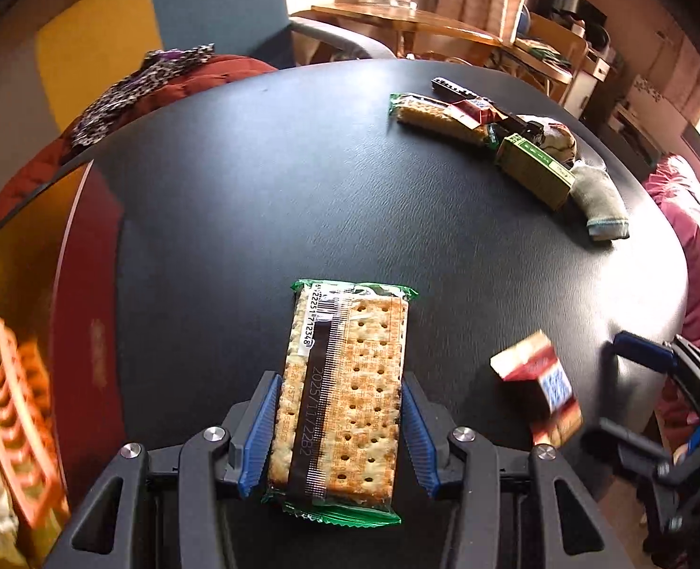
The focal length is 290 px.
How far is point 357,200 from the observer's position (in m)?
0.186

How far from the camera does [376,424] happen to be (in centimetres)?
9.5

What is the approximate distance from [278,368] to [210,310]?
5.0cm

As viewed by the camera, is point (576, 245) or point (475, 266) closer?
point (475, 266)

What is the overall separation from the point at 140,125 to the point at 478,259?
395 millimetres

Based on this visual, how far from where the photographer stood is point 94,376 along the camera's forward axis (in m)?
0.091

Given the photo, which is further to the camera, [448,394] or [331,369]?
[448,394]

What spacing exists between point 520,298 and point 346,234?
11.5 cm

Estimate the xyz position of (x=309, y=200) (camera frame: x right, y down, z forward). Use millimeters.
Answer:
(-26, -55, 184)

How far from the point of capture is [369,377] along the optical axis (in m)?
0.106

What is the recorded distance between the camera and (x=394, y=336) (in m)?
0.116

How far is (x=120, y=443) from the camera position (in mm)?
90

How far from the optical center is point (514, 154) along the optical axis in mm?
205

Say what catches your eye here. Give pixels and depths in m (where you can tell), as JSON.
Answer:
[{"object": "cracker packet", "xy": [344, 397], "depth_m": 0.101}, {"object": "orange slotted basket", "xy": [18, 425]}, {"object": "green carton", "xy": [535, 172], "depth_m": 0.200}]

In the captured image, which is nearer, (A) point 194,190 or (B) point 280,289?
(B) point 280,289

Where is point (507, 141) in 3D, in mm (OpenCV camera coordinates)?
(137, -125, 203)

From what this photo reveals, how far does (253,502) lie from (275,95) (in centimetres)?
35.5

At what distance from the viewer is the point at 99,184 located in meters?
0.136
